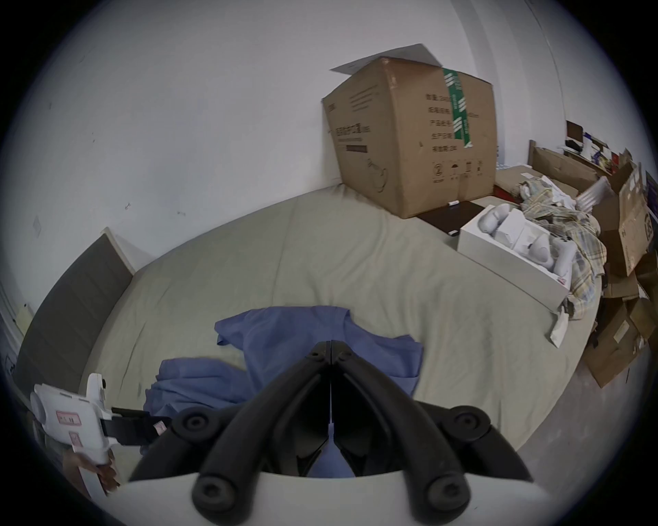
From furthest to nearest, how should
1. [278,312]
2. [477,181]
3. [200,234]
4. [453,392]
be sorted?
[200,234], [477,181], [278,312], [453,392]

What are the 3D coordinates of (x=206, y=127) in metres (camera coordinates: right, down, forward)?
(-0.610, -0.677, 0.689)

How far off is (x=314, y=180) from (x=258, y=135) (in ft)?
1.30

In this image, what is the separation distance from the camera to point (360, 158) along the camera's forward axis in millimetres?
705

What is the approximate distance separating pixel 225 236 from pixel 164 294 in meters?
0.37

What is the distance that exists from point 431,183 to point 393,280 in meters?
0.38

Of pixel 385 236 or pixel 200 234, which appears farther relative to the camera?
pixel 200 234

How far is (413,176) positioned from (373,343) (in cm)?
48.2

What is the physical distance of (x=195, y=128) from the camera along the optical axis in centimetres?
66.7

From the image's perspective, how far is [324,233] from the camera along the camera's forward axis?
59.9 cm

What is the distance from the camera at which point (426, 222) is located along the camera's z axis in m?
0.53

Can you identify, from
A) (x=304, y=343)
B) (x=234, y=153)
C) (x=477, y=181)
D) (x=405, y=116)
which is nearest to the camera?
(x=304, y=343)

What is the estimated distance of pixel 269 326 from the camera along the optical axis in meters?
0.31

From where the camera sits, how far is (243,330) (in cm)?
33.0

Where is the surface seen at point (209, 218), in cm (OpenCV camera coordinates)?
(-67.4, -25.0, 94.6)

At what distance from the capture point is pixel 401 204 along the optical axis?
56.5 cm

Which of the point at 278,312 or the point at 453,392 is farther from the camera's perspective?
the point at 278,312

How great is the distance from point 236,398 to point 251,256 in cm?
43.6

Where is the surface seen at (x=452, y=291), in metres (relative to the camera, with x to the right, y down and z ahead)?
(0.236, 0.054, 0.323)

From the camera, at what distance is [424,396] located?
19.9cm

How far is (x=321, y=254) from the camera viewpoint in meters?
0.51

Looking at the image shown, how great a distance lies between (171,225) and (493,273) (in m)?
1.42

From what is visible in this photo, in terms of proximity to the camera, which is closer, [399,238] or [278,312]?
[278,312]
